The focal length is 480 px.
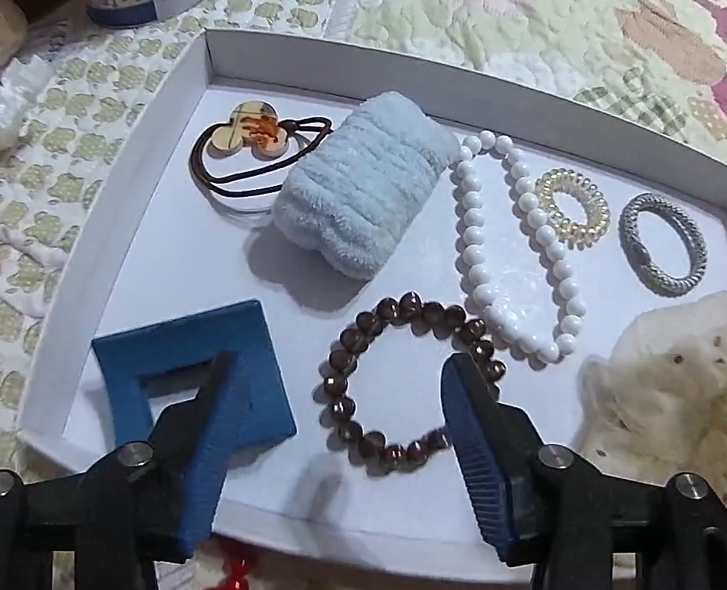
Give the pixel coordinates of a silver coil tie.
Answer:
(660, 244)

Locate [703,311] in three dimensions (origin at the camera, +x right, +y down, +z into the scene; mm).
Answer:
(144, 10, 167)

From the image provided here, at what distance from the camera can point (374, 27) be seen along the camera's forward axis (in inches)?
10.55

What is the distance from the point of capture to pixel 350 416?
0.177m

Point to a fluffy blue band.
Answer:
(364,180)

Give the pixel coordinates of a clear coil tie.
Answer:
[570, 204]

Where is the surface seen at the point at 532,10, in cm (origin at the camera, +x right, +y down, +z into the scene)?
(12.9, -20.7, 29.6)

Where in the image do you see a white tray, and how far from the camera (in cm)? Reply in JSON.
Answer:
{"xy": [468, 87], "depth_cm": 22.3}

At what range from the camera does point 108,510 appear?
0.064 meters

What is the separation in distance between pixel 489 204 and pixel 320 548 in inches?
6.62

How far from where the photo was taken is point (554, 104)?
0.221 metres

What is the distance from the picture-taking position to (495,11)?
29.1 centimetres

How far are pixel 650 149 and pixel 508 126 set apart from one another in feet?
0.283

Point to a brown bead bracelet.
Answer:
[402,380]

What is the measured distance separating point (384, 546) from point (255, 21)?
0.289 meters

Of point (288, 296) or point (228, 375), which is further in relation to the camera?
point (288, 296)

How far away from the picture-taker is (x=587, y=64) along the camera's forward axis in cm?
28.2

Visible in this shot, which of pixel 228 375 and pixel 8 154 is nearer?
pixel 228 375

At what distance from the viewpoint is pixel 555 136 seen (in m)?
0.237

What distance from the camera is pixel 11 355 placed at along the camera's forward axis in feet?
0.563

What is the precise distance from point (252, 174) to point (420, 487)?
6.07 inches

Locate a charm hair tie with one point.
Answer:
(250, 130)

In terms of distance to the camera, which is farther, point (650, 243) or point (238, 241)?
point (650, 243)
